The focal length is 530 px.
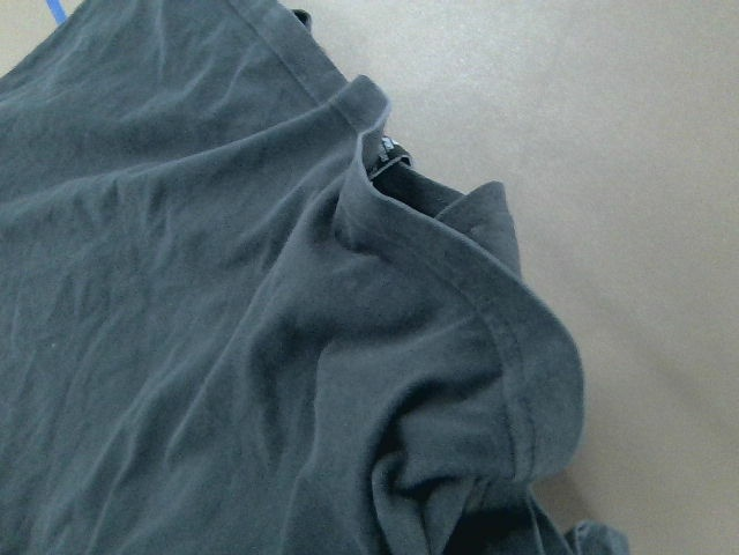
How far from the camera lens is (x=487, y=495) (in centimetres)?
17.0

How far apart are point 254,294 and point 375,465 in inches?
4.55

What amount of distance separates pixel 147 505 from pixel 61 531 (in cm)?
5.9

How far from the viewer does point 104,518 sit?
258mm

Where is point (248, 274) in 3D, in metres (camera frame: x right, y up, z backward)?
(-0.063, 0.001, -0.274)

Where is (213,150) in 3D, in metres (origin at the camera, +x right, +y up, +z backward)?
(-0.089, 0.070, -0.300)

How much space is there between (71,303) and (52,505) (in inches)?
4.36

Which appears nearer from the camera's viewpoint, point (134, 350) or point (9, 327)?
point (134, 350)

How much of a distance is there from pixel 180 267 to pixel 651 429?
240 millimetres

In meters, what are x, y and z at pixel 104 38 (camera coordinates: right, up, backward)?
(-0.180, 0.160, -0.359)

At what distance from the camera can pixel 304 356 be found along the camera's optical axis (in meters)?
0.234

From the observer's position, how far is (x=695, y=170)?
23.0cm

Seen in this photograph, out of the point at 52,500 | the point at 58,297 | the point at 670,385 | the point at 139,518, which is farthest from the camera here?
the point at 58,297

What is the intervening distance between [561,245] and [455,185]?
60 mm

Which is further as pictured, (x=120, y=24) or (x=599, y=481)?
(x=120, y=24)

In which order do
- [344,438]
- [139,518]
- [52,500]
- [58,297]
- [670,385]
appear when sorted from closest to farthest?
[344,438], [670,385], [139,518], [52,500], [58,297]

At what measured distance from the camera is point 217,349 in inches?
10.43

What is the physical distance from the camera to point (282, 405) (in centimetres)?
23.5

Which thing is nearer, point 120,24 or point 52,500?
point 52,500

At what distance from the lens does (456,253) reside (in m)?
0.199

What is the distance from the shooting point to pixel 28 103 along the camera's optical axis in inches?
14.08

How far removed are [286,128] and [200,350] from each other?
4.97 inches

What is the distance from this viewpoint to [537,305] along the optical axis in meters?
0.181
